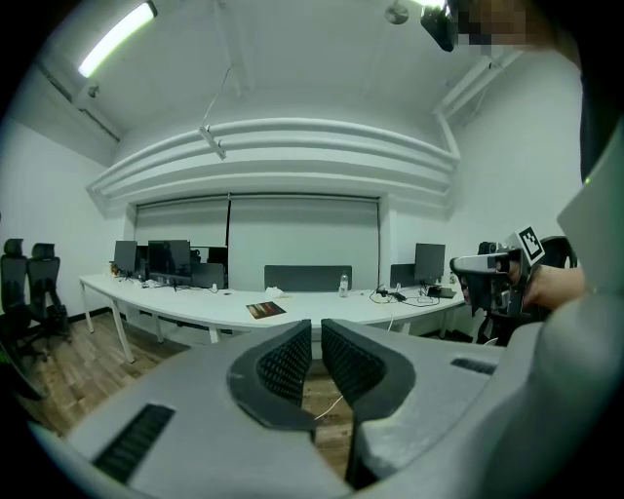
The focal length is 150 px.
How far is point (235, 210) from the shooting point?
156.1 cm

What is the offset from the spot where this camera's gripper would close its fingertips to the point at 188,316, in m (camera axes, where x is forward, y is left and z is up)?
(0.569, 0.755, -0.353)

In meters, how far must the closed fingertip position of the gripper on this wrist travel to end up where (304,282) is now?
1.238

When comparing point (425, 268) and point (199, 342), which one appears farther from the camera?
point (199, 342)

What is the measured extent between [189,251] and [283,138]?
1271 mm

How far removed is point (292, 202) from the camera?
5.276ft

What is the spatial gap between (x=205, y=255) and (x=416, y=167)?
8.903 feet

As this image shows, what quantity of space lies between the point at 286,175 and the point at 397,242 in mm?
1361

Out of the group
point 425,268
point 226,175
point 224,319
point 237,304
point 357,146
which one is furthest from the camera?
point 226,175

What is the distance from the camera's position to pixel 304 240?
1.602m

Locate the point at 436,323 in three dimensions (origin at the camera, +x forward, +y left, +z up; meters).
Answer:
(1.495, -1.626, -0.992)

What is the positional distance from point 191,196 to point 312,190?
1.522 meters

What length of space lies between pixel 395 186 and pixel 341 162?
2.287ft

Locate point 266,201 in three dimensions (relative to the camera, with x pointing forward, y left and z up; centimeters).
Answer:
(158.8, 53.3, 53.8)

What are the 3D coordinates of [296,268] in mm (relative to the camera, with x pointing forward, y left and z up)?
(1314, 151, -181)

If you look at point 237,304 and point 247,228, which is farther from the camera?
point 247,228

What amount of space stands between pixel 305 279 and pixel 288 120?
1292 millimetres

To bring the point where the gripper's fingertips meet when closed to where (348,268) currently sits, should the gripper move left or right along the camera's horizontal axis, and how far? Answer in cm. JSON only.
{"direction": "right", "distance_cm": 32.0}

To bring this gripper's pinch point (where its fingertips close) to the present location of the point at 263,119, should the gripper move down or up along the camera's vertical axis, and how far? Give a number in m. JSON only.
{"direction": "up", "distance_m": 0.996}

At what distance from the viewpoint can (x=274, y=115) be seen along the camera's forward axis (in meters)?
1.283

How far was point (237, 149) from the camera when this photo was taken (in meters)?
1.080

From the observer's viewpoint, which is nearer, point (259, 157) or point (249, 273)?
point (259, 157)

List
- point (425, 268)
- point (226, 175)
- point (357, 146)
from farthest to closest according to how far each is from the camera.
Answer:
point (226, 175), point (425, 268), point (357, 146)

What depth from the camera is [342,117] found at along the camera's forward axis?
4.348ft

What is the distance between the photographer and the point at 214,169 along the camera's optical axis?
130.5 centimetres

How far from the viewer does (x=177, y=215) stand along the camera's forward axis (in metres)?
1.507

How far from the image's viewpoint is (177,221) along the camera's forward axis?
4.938 feet
